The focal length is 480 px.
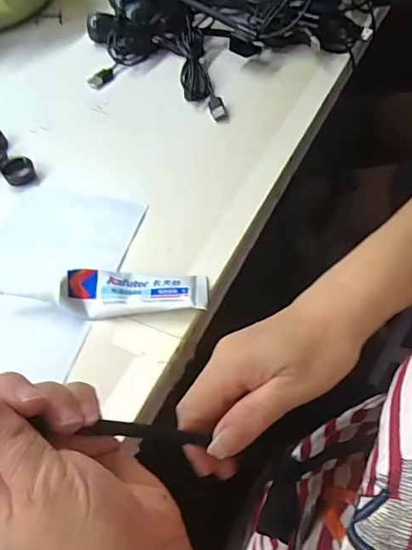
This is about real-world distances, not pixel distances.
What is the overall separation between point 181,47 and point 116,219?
0.835 ft

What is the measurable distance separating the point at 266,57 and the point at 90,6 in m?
0.273

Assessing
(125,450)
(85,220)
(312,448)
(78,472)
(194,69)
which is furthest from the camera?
(194,69)

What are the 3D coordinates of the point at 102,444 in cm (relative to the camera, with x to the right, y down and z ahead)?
(-4.9, 8.2, 21.8)

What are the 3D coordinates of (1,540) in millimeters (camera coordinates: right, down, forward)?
(-79, 103, 171)

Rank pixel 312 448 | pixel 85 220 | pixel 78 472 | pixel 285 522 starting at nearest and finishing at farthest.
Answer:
pixel 78 472, pixel 285 522, pixel 312 448, pixel 85 220

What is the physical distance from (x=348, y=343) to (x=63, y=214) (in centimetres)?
27.4

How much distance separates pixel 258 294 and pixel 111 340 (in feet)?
1.387

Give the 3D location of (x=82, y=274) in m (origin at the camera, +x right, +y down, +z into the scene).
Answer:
(-0.092, 0.002, 0.359)

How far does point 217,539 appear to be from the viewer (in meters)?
0.433

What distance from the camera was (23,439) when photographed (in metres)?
0.179

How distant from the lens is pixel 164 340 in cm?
34.0

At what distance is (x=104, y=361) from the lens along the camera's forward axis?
0.332 metres

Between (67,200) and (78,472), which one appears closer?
(78,472)

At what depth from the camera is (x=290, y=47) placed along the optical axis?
1.872 feet

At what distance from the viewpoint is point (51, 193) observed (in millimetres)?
442

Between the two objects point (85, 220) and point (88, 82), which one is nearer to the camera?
point (85, 220)

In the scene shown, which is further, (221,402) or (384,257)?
(384,257)

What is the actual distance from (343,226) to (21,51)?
0.482 m

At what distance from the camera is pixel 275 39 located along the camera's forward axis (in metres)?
0.573

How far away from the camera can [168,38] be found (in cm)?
57.6

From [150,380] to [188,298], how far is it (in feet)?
0.216

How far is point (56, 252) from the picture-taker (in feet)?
1.320
